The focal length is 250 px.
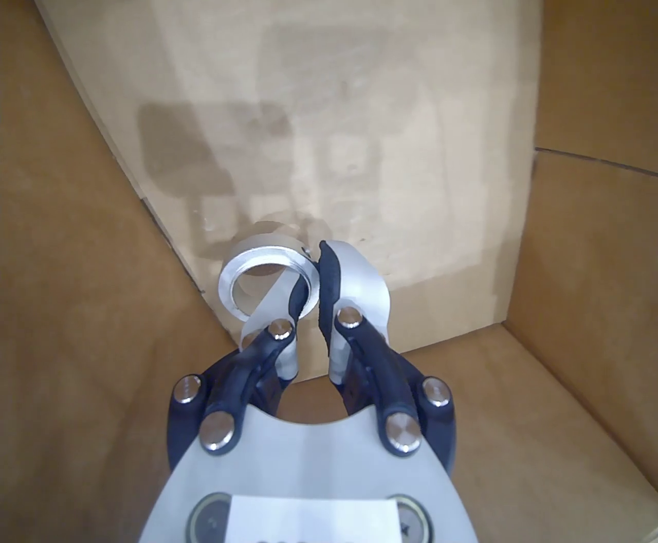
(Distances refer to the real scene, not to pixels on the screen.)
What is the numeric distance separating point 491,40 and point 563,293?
15.3cm

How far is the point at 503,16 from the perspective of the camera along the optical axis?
10.6cm

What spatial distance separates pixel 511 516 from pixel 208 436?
0.188 m

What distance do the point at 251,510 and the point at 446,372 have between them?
0.191 metres

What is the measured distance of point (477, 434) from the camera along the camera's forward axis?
6.29 inches

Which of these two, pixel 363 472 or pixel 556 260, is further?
pixel 556 260

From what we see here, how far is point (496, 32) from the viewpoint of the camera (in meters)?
0.110

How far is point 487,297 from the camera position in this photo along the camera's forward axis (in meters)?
0.195

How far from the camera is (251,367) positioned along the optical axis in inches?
2.91

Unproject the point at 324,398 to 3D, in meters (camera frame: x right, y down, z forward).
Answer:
(0.004, 0.114, 0.203)

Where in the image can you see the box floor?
[384,153]

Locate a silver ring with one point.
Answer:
(240,270)

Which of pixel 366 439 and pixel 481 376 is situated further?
pixel 481 376

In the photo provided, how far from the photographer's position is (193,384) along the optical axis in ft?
0.234

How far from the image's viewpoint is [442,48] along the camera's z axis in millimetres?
113

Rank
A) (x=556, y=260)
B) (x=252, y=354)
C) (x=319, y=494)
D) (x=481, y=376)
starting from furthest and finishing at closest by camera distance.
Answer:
(x=481, y=376), (x=556, y=260), (x=252, y=354), (x=319, y=494)

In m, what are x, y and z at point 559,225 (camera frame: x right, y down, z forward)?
(0.145, -0.022, 0.138)

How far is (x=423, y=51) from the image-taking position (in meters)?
0.113

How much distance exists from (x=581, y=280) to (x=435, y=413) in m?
0.142
